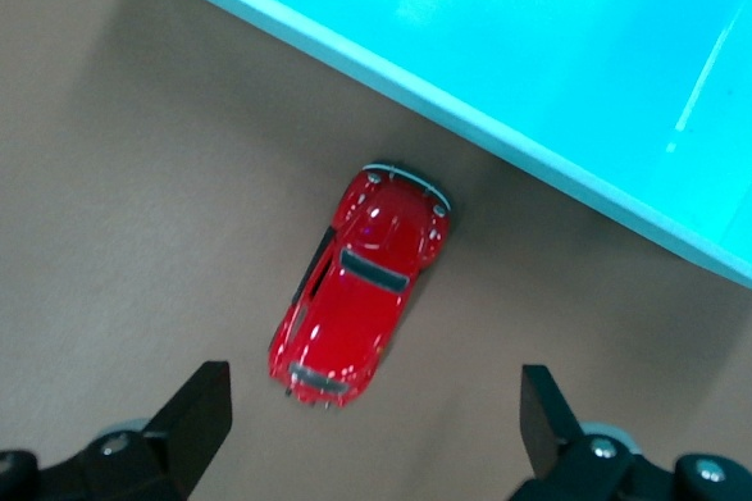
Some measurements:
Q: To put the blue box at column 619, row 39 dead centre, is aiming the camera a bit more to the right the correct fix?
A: yes
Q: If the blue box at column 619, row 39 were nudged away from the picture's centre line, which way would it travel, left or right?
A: right
